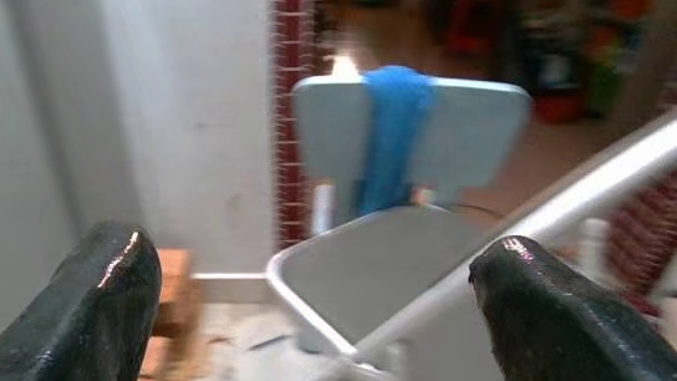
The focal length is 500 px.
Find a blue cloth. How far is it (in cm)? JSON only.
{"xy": [401, 92], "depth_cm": 81.0}
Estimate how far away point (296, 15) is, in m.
0.93
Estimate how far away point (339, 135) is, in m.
0.87
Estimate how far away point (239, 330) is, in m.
1.23
